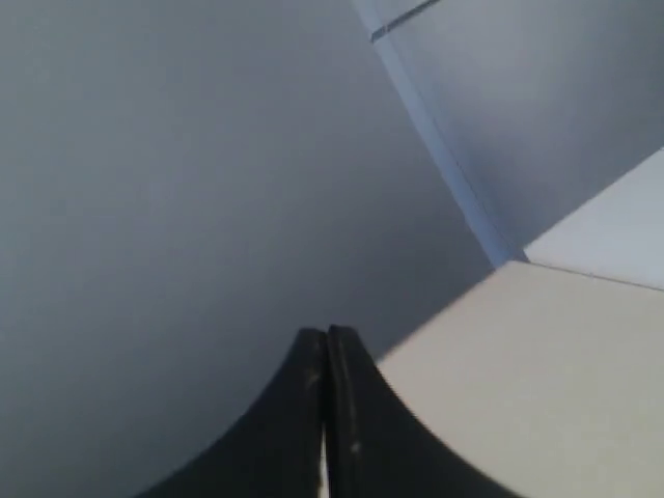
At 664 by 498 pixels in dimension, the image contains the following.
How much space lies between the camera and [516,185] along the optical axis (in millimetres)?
995

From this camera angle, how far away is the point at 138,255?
2.845 feet

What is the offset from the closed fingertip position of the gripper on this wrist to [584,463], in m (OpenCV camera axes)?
(0.191, 0.145, 0.267)

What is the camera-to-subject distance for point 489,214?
3.372 feet

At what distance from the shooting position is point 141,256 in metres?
0.868

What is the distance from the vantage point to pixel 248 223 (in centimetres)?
90.8

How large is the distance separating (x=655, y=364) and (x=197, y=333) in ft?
2.245

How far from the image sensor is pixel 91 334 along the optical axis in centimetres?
85.3

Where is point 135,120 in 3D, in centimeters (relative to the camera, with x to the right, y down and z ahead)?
(-32.6, -17.9, 85.9)

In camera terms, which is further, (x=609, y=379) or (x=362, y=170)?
(x=362, y=170)

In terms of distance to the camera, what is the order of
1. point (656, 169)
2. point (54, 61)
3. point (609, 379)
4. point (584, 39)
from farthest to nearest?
point (584, 39)
point (54, 61)
point (656, 169)
point (609, 379)

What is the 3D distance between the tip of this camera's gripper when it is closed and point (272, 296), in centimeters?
81.1

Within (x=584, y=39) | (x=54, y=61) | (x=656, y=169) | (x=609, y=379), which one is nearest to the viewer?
(x=609, y=379)

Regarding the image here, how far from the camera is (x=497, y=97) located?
97.0 centimetres

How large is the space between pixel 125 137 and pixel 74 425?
48.3cm

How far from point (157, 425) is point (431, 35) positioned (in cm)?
85.2

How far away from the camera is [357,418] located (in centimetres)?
7.9

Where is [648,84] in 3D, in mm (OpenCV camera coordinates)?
(596, -269, 967)

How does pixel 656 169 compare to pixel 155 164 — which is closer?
pixel 656 169

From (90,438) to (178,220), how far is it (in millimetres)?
388

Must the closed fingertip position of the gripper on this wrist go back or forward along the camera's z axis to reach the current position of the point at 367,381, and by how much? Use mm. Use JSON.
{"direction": "back", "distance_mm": 30}

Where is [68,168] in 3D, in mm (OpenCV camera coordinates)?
(-425, -96, 837)

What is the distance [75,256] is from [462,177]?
2.352ft

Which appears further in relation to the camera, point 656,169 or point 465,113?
point 465,113

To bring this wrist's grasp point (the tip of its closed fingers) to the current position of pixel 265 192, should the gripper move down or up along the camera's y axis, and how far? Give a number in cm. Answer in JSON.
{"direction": "up", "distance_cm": 9.6}

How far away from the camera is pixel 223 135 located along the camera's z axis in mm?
896

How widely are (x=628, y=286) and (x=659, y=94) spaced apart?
609mm
